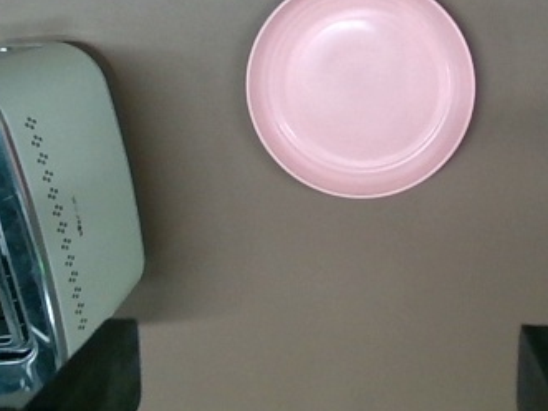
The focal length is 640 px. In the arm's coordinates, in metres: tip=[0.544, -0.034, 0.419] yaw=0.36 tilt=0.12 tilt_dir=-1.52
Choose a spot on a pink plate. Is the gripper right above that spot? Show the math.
Pink plate: pixel (358, 85)
Where the gripper would land: (376, 90)
Gap right in the image ≈ -0.017 m
Gap up in the image ≈ 0.004 m
Image right, in the arm's axes = (cos(yaw), sin(yaw)) = (cos(0.36), sin(0.36)) = (0.936, 0.352)
Image up, in the arm's axes = (-sin(yaw), cos(yaw)) = (-0.352, 0.936)
Move = gap right × image right + gap up × image up = -0.017 × (0.936, 0.352) + 0.004 × (-0.352, 0.936) = (-0.017, -0.002) m
Target = tip + move = (0.544, -0.034) + (-0.017, -0.002) = (0.527, -0.036) m
Length of the move = √((-0.017)² + (-0.002)²) = 0.017 m
Lined up (within 0.02 m)? 0.017 < 0.02, so yes
